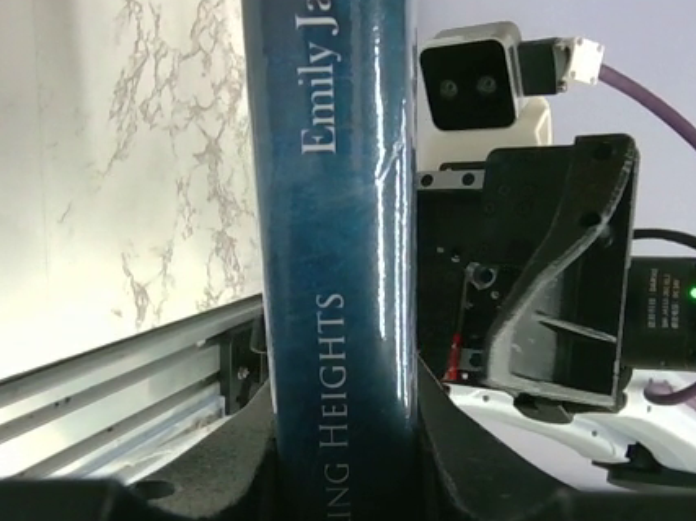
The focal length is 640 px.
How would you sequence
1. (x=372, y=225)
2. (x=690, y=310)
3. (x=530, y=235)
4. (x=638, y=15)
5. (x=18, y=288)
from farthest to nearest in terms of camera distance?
(x=638, y=15) > (x=18, y=288) > (x=690, y=310) > (x=530, y=235) > (x=372, y=225)

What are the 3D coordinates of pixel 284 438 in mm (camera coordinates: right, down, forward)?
(-9, 25, 89)

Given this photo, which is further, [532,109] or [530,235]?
[532,109]

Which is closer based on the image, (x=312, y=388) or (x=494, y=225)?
(x=312, y=388)

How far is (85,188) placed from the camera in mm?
355

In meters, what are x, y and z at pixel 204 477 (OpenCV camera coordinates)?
(-0.018, 0.028, 0.081)

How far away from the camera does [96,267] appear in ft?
1.206

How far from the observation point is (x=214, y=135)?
0.461 m

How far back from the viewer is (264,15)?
75mm

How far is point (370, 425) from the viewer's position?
3.40 inches

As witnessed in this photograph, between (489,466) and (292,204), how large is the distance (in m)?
0.043

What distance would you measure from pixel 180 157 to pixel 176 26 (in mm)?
81

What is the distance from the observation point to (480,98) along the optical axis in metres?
0.289

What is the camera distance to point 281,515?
0.298ft

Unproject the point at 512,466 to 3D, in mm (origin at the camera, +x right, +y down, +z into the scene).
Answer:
(22, 27, 83)

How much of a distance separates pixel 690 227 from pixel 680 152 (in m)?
0.084

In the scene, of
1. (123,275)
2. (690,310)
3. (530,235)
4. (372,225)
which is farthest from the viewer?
(123,275)

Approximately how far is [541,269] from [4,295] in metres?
0.253

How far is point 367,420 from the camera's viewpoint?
0.086 m

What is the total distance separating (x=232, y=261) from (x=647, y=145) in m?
0.491

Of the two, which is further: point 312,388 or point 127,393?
point 127,393

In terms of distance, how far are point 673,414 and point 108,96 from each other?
1.389 feet

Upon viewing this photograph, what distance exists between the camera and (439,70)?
29.0 centimetres
